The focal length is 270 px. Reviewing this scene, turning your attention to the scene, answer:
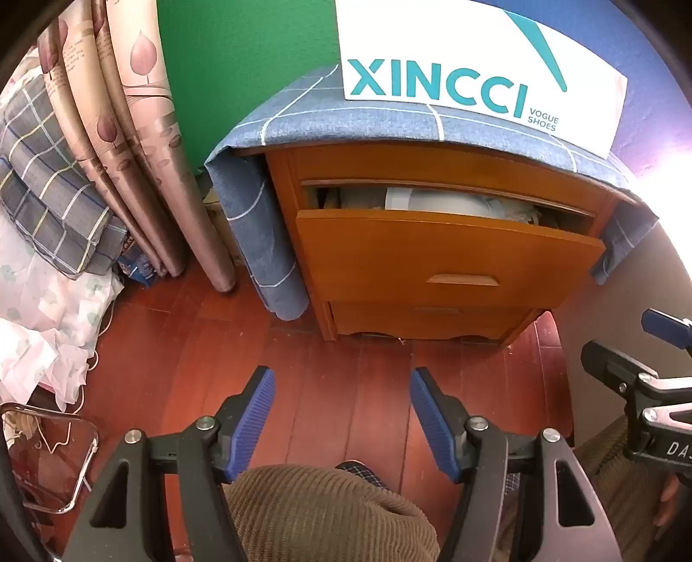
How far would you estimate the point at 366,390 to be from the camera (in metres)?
0.524

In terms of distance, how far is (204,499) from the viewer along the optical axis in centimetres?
4.2

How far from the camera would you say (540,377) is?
0.486 metres

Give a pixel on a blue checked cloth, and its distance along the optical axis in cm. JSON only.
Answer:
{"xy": [329, 117], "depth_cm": 16.2}

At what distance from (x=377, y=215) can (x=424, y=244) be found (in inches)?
2.45

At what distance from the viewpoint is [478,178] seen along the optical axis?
23.0 cm

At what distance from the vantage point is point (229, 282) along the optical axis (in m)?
0.661

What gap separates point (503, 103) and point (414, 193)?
0.156 metres

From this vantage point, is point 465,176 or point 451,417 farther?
point 465,176

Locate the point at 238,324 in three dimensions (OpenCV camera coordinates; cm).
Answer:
(-25.9, 7.1, 63.7)

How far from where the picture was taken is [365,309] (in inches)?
18.93

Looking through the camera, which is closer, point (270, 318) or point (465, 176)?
point (465, 176)

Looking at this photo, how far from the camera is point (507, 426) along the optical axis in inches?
17.31

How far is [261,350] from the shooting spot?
59.3cm

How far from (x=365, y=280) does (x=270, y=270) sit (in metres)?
0.121

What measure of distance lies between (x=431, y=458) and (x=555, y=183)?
0.500 meters

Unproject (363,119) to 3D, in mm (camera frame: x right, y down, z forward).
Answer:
(16, -126, 160)

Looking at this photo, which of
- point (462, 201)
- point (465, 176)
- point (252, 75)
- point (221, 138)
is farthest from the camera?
point (221, 138)
